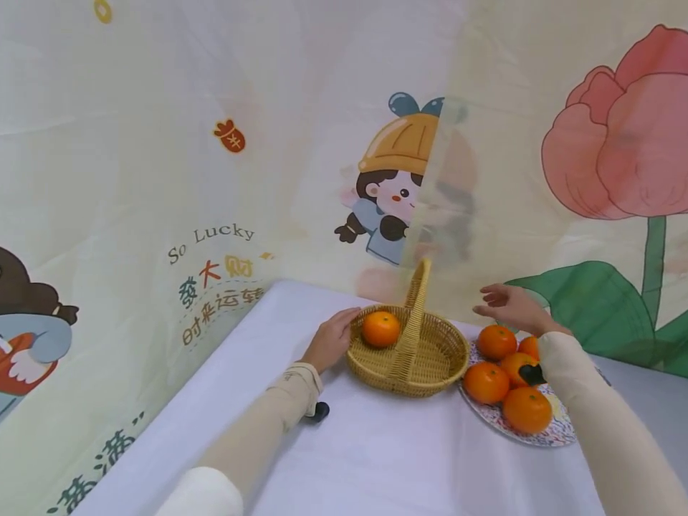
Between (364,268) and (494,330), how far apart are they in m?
0.31

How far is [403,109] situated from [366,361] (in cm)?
52.7

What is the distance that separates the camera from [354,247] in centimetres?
75.5

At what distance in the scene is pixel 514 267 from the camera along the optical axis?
0.63 meters

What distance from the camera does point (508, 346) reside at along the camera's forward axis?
2.114 feet

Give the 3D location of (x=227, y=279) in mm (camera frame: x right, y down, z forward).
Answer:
(-270, 55, 811)

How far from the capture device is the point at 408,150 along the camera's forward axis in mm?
578

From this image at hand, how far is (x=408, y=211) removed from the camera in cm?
63.7

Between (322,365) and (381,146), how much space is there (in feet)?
1.42

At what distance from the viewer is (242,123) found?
0.59m

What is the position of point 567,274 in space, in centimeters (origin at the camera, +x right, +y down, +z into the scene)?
(42.3, 3.6, 60.8)

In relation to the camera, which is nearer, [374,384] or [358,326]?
[374,384]

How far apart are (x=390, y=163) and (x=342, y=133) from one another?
103 mm

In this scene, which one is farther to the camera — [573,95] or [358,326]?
[358,326]

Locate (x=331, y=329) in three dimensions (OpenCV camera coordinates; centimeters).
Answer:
(-2.1, 14.2, 60.7)

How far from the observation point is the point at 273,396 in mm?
474

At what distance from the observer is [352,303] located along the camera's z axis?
80.9cm

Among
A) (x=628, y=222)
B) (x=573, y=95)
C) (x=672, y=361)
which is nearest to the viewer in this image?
(x=573, y=95)

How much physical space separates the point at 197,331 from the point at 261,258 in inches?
8.72

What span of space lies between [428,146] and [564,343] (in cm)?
38.8

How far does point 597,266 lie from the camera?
1.892 ft

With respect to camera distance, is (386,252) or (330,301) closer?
(386,252)

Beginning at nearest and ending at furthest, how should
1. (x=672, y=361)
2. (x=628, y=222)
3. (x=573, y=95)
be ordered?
1. (x=573, y=95)
2. (x=628, y=222)
3. (x=672, y=361)
